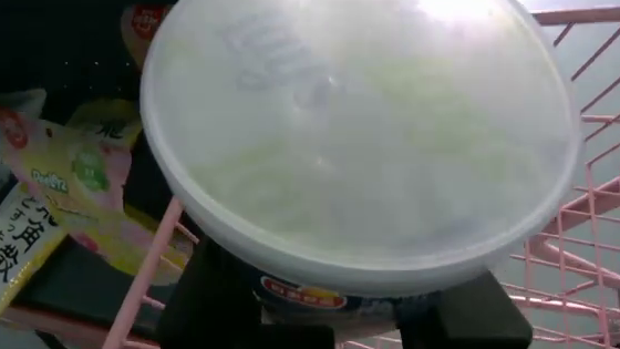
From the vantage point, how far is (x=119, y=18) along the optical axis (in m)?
0.387

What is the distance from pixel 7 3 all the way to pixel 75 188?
310 mm

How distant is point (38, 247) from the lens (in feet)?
1.338

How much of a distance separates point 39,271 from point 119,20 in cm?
31.0

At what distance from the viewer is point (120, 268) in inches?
14.78

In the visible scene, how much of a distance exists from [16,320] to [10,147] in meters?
0.230

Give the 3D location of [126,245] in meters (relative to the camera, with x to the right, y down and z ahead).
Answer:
(-0.162, 0.063, 0.315)

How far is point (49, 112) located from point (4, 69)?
0.268ft

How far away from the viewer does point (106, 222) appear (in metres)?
0.281

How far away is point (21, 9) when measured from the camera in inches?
16.31

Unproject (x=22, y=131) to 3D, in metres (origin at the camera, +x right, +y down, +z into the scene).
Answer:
(-0.234, -0.035, 0.285)

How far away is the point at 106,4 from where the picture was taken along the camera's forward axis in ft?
1.233

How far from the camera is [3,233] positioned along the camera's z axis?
16.76 inches

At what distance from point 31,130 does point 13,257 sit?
22.0 cm

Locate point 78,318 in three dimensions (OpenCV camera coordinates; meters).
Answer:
(-0.259, 0.161, 0.398)

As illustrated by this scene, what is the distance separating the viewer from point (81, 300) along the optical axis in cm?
40.2

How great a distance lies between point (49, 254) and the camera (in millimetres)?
413
